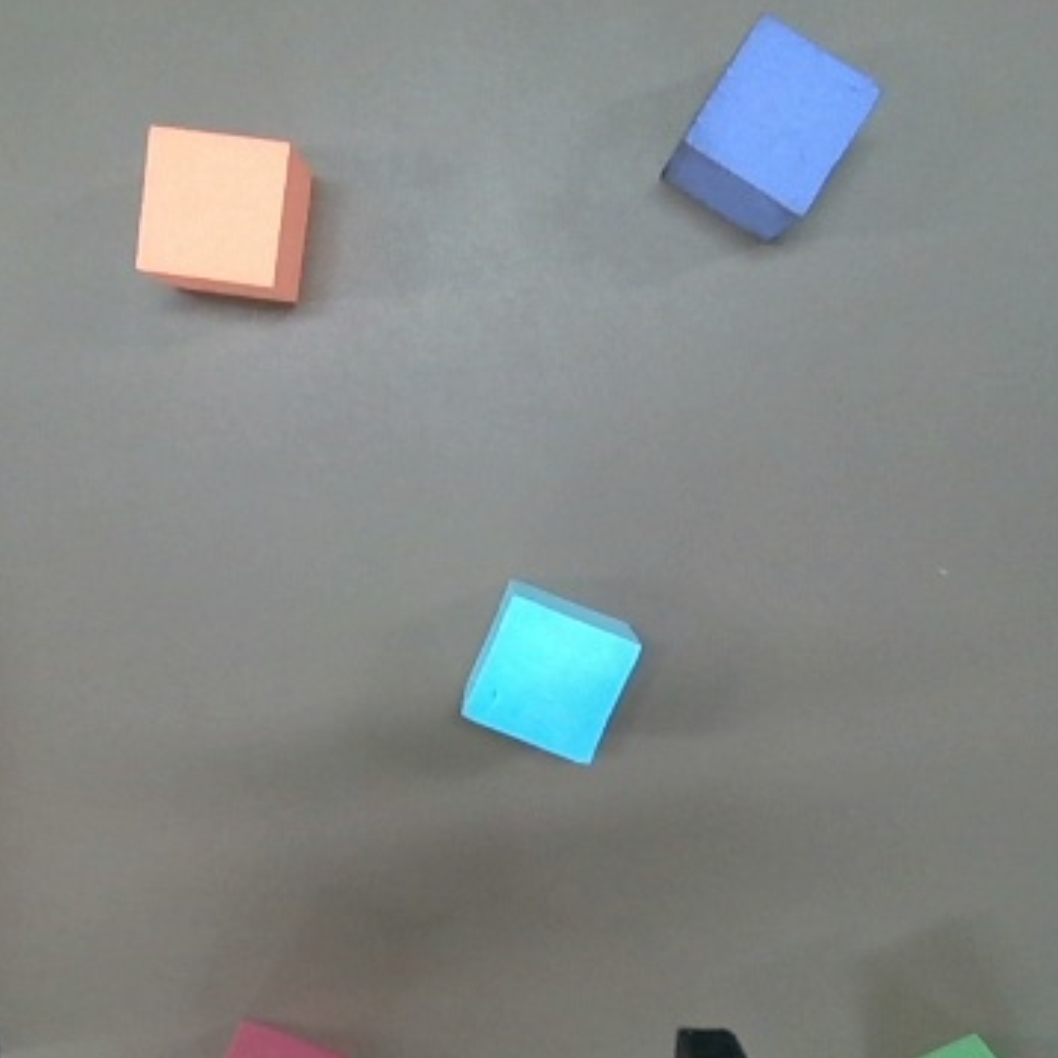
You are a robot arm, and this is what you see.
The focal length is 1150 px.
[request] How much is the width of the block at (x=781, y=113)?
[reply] It's about 5.7cm across.
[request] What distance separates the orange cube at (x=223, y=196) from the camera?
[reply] 47.7cm, roughly.
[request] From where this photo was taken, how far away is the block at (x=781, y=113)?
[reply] Roughly 46.1cm from the viewpoint.
